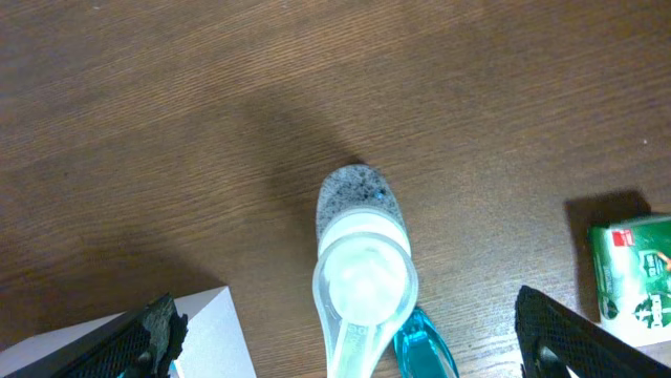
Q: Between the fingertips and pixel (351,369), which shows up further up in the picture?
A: the fingertips
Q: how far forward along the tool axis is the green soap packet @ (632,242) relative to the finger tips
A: about 127 mm
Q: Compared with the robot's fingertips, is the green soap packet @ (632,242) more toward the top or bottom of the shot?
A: top
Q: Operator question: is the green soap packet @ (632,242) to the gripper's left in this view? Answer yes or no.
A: no
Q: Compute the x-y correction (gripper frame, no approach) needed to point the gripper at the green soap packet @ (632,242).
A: 208 mm to the right and 60 mm down
